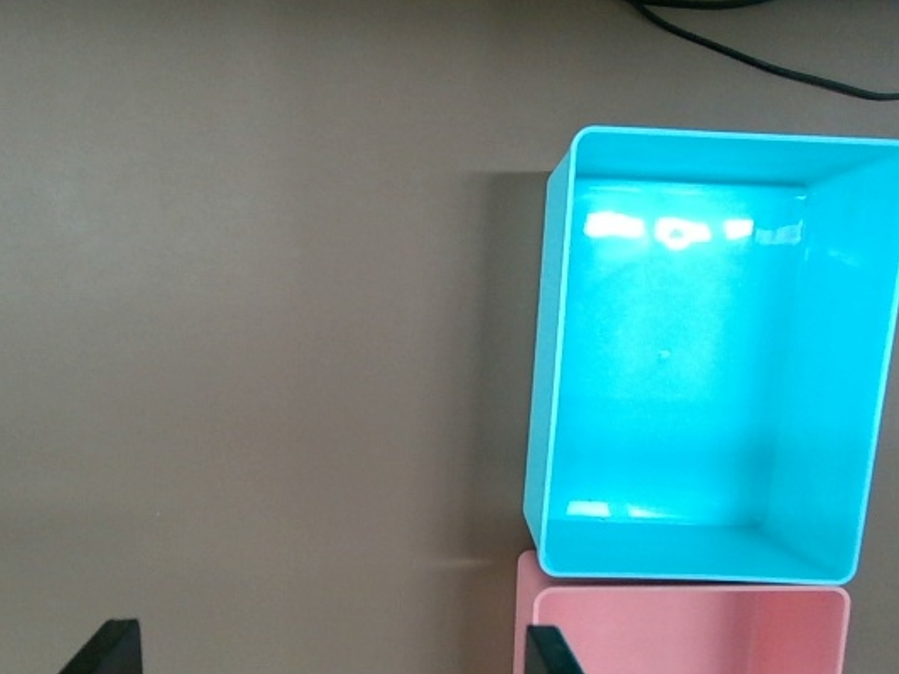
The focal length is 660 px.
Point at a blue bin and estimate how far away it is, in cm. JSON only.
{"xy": [725, 266], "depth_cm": 54.9}
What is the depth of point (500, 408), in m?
0.56
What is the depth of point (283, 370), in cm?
55.8
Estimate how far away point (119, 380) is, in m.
0.56
